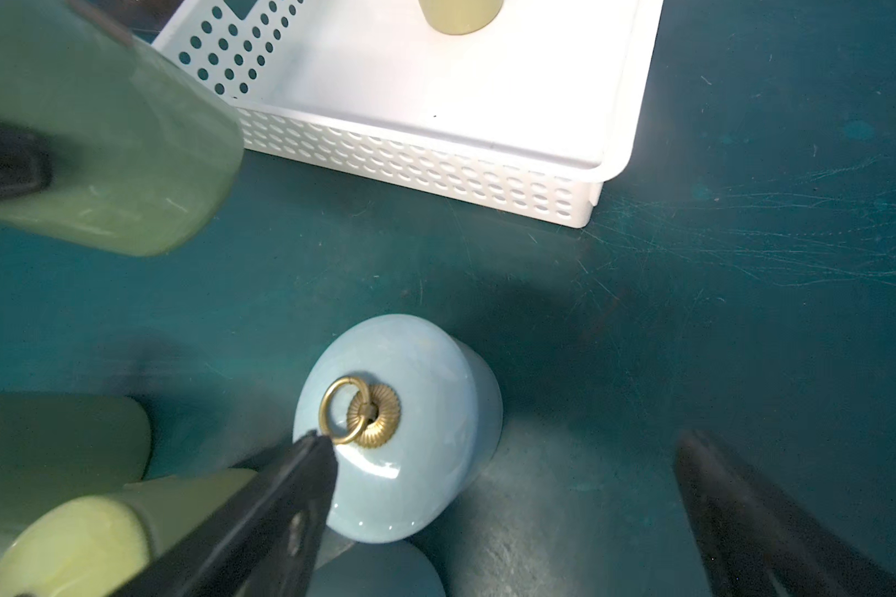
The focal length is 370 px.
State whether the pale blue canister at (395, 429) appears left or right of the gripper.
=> left
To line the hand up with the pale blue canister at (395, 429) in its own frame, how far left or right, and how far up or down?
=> 4.2 centimetres left; 3.7 centimetres down
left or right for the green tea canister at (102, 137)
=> left
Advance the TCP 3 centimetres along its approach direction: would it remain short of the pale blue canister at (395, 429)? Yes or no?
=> yes
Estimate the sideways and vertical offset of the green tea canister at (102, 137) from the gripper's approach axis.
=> 13.4 centimetres left; 6.5 centimetres up
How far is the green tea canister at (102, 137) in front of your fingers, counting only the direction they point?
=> about 6.4 centimetres
